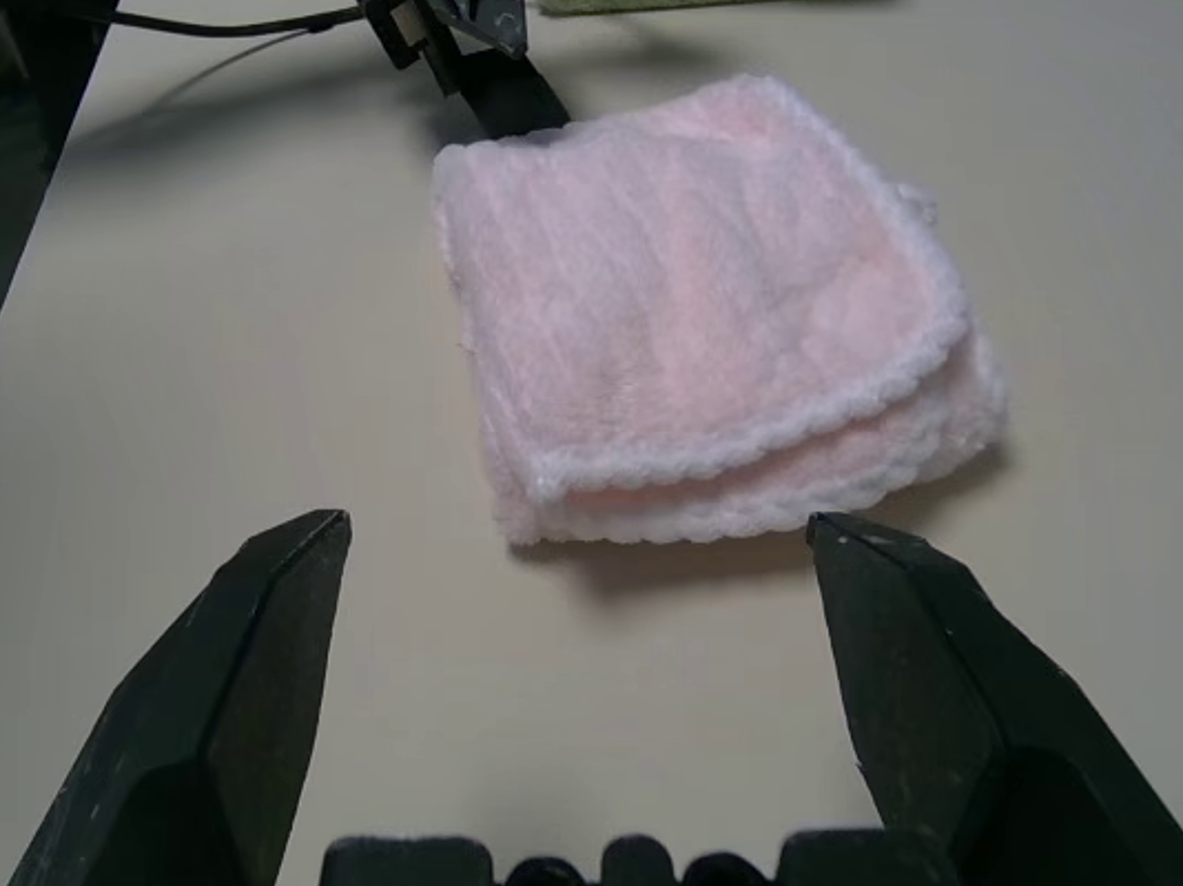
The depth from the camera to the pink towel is 0.21 m.
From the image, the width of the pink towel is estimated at 0.12 m.
